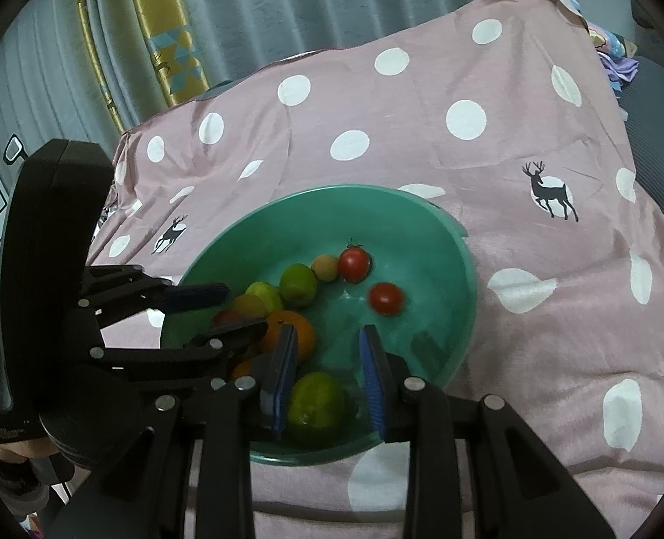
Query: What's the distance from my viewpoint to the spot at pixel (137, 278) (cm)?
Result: 13.9
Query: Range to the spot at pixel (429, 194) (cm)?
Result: 30.5
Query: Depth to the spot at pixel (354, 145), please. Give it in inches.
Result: 16.4
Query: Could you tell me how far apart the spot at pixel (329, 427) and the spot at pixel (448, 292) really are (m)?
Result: 0.113
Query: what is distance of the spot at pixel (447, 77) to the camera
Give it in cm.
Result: 33.2
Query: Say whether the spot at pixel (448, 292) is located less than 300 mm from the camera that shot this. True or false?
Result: true
